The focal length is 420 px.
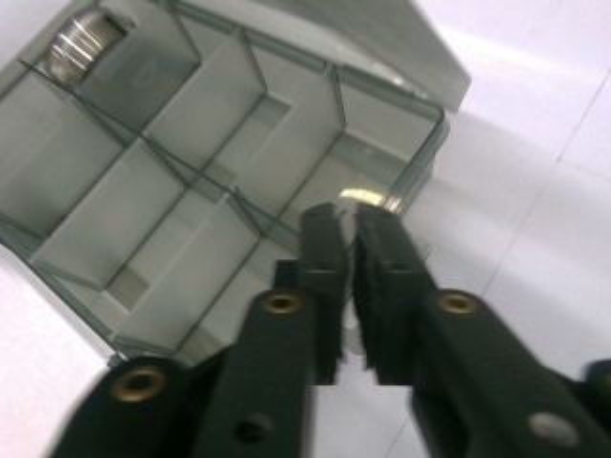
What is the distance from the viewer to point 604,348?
14.0cm

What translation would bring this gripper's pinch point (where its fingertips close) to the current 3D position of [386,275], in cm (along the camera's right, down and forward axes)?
(0.4, 0.2, -3.6)

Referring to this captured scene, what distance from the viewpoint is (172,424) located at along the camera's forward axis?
0.053 m

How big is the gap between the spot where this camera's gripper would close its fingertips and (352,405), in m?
0.069

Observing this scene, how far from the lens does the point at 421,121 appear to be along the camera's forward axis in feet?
0.483

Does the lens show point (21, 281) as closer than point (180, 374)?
No

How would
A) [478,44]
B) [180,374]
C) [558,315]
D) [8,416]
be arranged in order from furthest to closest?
[478,44] > [8,416] > [558,315] > [180,374]

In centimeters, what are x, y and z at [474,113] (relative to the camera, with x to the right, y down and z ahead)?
(7.6, -5.2, 18.5)

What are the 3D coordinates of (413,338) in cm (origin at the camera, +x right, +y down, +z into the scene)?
(2.0, 2.0, 7.7)

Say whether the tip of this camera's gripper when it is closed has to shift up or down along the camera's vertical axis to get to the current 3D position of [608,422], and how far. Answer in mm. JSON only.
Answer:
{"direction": "down", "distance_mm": 19}

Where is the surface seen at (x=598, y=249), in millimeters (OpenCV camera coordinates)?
(110, 7, 153)

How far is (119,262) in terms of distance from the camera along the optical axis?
188mm

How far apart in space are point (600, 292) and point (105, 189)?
0.189 meters

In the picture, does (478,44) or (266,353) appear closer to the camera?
(266,353)

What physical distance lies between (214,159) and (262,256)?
0.059 metres

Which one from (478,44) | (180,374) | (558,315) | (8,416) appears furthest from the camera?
(478,44)

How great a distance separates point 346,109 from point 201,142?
68 mm

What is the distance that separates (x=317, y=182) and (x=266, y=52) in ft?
0.197

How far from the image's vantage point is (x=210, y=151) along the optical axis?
20.2 centimetres

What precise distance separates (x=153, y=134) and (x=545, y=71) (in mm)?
174

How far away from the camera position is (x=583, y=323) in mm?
145

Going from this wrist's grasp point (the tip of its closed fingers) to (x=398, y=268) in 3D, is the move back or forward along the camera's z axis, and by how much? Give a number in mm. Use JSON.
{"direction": "back", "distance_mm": 35}

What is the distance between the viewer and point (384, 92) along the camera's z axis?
148 mm

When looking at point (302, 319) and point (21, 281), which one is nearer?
point (302, 319)

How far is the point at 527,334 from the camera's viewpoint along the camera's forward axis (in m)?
0.147

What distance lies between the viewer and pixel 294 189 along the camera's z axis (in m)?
0.187
